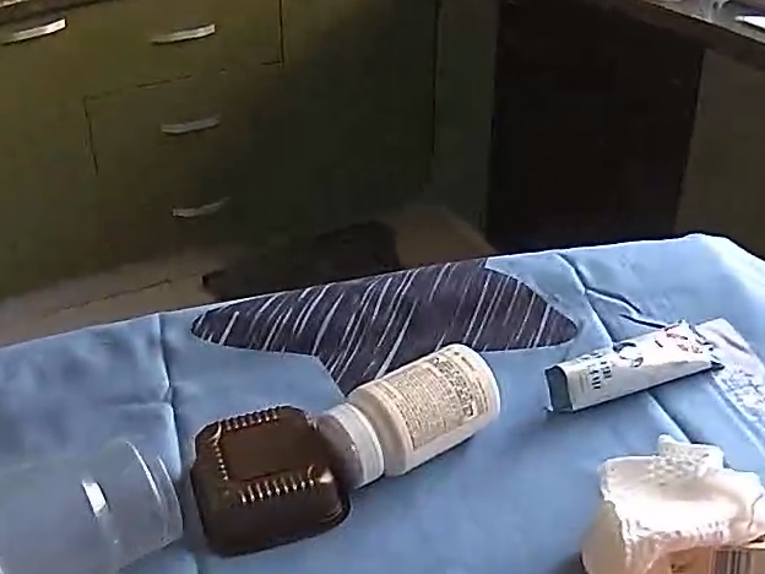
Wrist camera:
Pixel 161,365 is 1.8 centimetres above the tabletop.
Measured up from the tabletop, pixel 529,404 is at 0.0 centimetres.
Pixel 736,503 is 5.9 centimetres above the tabletop.
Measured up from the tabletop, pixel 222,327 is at 2.3 centimetres.
